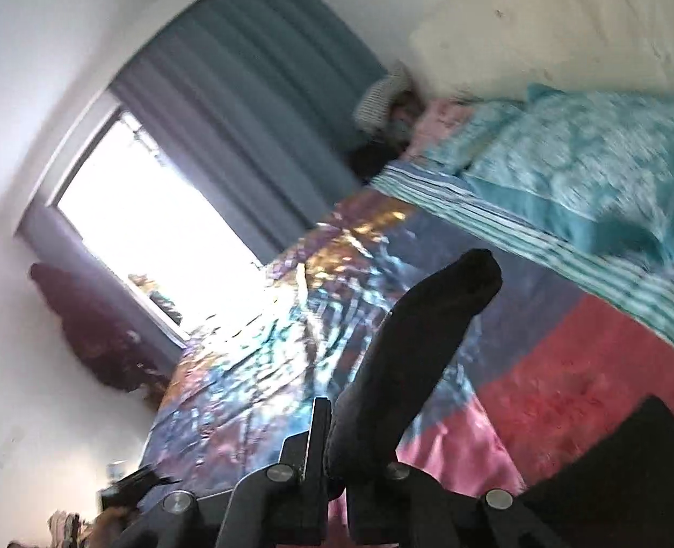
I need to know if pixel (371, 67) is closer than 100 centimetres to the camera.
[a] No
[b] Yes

a

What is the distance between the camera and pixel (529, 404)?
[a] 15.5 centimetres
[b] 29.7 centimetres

b

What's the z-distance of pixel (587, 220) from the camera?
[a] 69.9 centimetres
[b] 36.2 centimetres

b

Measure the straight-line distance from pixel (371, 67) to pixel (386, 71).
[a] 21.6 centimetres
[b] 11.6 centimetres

b

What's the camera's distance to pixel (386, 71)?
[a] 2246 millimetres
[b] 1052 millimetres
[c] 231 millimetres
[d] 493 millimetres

a

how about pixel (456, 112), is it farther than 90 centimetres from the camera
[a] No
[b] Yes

b

